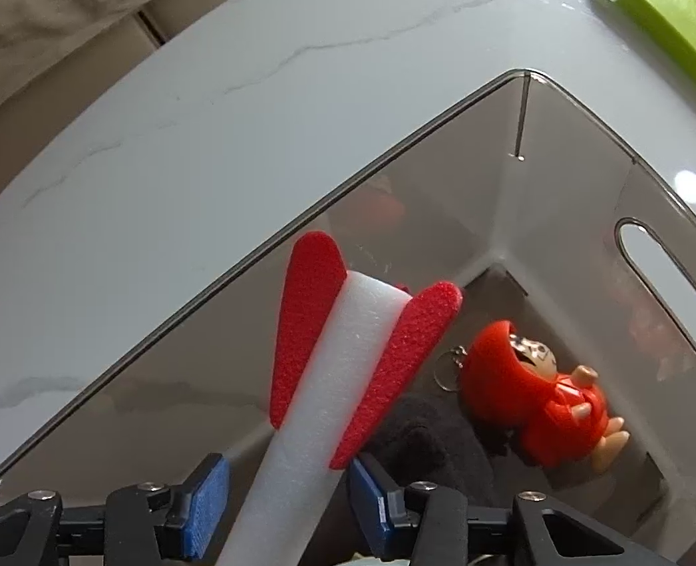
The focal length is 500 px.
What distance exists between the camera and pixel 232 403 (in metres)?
0.244

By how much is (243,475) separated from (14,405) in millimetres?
212

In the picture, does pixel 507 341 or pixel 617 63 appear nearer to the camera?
pixel 507 341

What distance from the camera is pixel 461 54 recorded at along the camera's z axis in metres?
0.366

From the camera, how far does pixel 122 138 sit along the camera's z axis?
403 mm

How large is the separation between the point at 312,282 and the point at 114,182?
1.037 feet

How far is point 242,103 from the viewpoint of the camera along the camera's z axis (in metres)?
0.387

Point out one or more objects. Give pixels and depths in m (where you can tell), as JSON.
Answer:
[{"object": "black plush", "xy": [430, 443], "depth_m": 0.203}, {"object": "smoky clear bin", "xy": [683, 297]}]

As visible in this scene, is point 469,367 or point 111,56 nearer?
point 469,367

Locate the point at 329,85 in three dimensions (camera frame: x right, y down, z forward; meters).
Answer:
(-0.011, -0.157, 0.377)

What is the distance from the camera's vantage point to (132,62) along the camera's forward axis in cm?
80.2

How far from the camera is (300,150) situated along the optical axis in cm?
35.8

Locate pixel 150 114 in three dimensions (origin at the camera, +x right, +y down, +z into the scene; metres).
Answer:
(-0.171, -0.156, 0.406)

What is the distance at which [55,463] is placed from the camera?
0.171 meters

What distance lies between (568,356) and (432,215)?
12.6cm

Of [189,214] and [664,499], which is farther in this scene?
[189,214]

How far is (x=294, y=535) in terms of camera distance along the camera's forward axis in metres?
0.132

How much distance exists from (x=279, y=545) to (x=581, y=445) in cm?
16.0
